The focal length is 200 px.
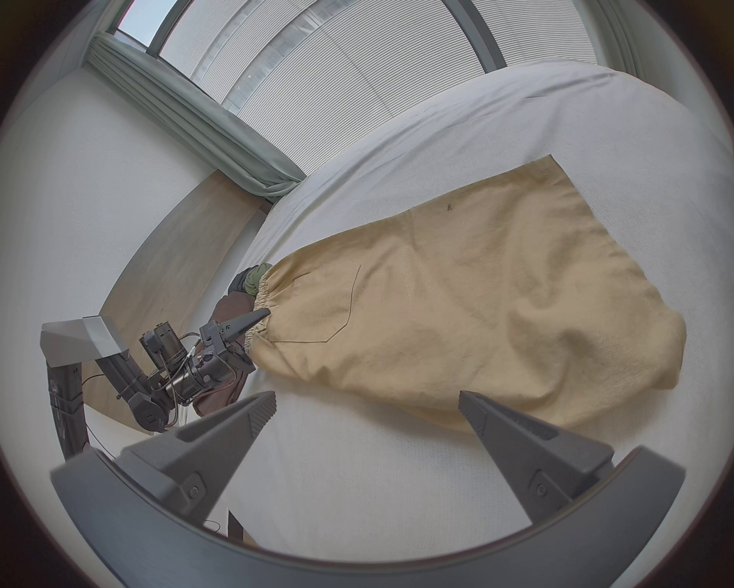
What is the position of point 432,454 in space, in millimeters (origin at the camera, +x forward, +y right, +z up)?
(119, 50, -119)

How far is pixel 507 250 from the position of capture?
0.155 m

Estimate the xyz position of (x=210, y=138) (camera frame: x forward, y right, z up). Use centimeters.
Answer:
(78.2, -92.6, 92.0)

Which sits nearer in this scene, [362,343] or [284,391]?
[362,343]

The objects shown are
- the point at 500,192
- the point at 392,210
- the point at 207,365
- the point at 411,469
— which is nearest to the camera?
the point at 411,469

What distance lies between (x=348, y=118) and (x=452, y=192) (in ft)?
3.715

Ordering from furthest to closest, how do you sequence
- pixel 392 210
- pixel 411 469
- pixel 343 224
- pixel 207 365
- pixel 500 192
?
pixel 343 224, pixel 392 210, pixel 207 365, pixel 500 192, pixel 411 469

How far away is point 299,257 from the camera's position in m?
0.314

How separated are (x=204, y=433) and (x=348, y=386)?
4.89 inches

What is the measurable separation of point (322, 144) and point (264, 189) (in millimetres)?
461

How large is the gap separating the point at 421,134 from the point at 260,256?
0.669 m

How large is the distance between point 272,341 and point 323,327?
0.314 feet

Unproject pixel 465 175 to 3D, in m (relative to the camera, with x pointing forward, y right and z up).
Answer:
(0.244, 0.144, 0.174)

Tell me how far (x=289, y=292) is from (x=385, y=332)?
201 millimetres

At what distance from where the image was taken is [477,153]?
25.3 cm

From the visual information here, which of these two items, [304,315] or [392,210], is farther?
[392,210]

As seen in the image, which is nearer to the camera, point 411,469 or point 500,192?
point 411,469

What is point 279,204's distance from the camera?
3.534 ft

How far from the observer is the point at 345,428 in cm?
17.4

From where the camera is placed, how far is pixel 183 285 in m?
0.721

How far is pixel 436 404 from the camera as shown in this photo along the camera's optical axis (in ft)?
0.378

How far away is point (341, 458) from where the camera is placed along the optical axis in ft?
0.515

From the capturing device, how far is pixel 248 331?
0.920ft
